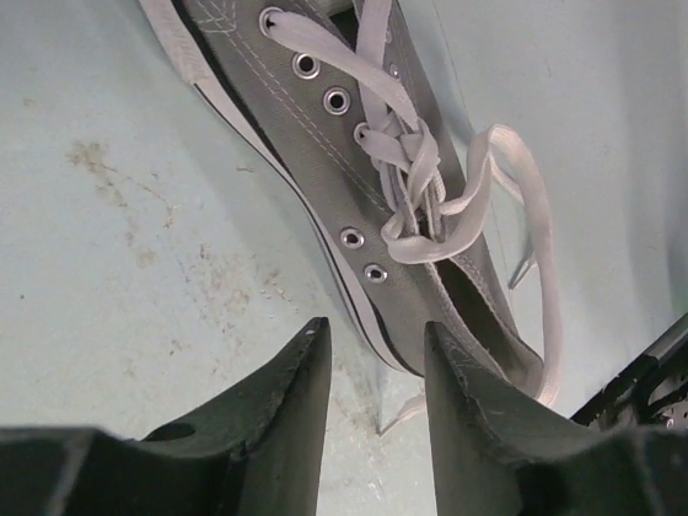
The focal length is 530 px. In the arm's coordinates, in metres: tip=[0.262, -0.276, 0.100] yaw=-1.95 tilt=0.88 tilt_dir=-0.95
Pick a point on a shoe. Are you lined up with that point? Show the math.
Shoe: at (289, 49)
Spot straight below the gripper: (256, 276)
Error right in the picture ~ -0.002 m
Error up in the picture ~ 0.083 m
Picture right, in the arm's axes = (cos(yaw), sin(yaw)) = (cos(-1.95), sin(-1.95)) = (-0.370, -0.929)
Picture up, in the arm's axes = (-sin(yaw), cos(yaw)) = (0.929, -0.370)
Move = error right * picture right + error up * picture up = -0.002 * (-0.370, -0.929) + 0.083 * (0.929, -0.370) = (0.078, -0.029) m
Target = tip + move = (0.262, -0.276) + (0.078, -0.029) = (0.340, -0.305) m
Distance to move = sqrt(0.078**2 + (-0.029)**2) = 0.083 m
Lined up (within 0.02 m)? 0.083 >= 0.02, so no
